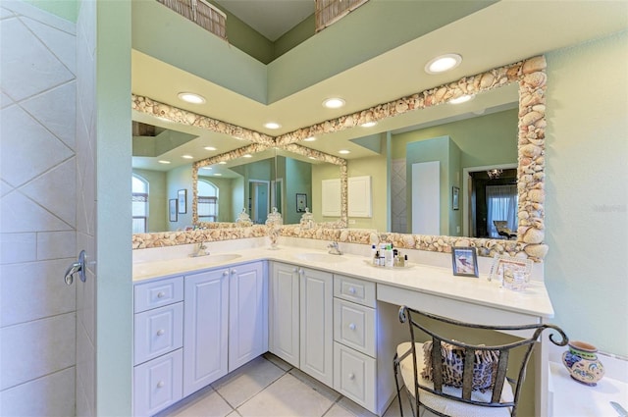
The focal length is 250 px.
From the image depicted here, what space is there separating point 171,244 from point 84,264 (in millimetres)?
1025

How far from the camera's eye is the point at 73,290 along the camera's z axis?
127 centimetres

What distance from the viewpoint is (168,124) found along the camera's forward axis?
80.0 inches

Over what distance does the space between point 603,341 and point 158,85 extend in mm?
2997

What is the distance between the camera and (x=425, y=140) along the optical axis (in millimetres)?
1883

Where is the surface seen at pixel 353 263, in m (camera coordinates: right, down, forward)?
(0.30, 0.42, 1.88)

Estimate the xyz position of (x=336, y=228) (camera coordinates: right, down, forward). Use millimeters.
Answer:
(218, 194, 2434)

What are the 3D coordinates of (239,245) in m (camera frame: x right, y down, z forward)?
(-0.75, 0.38, 2.50)

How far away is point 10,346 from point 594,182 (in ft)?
9.75

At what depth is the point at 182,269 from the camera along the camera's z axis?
164 cm

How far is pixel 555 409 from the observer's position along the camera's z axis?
3.67 ft

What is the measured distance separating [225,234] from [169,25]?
1631 millimetres

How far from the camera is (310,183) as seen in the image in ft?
8.82

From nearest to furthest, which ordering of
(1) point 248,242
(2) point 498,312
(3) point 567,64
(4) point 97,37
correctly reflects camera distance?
(4) point 97,37
(2) point 498,312
(3) point 567,64
(1) point 248,242

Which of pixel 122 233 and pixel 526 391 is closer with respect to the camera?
pixel 122 233

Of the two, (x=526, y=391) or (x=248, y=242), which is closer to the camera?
(x=526, y=391)

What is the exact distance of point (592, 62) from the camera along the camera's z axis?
4.26 feet

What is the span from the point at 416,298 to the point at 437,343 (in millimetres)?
329

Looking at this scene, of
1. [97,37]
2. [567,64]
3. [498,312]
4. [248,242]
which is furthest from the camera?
[248,242]

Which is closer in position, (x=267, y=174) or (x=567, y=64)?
(x=567, y=64)

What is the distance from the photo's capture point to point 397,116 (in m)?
1.97

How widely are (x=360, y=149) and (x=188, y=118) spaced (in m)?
1.53

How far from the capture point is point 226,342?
5.91ft
